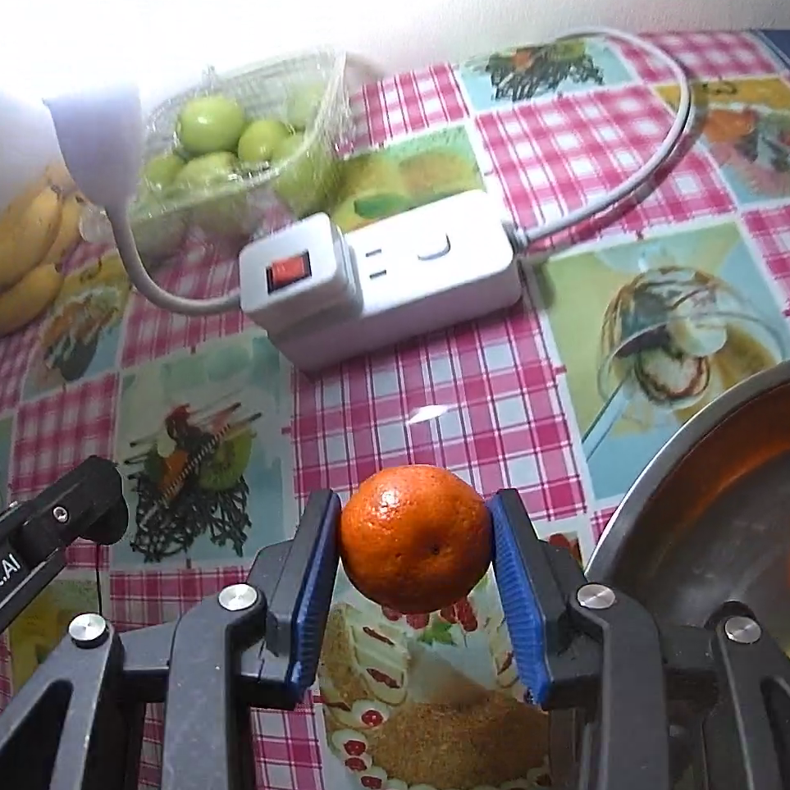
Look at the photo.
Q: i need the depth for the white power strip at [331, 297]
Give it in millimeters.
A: 202 mm
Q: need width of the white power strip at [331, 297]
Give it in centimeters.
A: 5.5 cm
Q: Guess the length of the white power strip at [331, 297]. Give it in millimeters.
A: 113 mm
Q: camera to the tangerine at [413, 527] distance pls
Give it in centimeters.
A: 10.2 cm
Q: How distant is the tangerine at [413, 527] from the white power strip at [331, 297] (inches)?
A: 4.8 in
